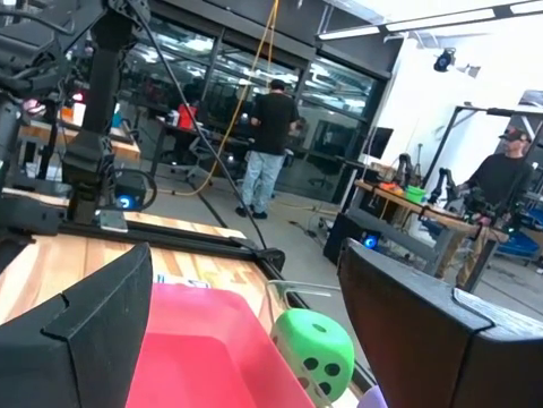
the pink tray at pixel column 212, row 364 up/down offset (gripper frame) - down by 280 millimetres
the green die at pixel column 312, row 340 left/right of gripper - right
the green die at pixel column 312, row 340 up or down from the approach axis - down
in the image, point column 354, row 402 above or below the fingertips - below
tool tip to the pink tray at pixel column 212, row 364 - 373 millimetres
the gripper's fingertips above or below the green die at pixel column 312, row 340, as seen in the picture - above
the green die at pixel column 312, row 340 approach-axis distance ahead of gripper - 224 millimetres
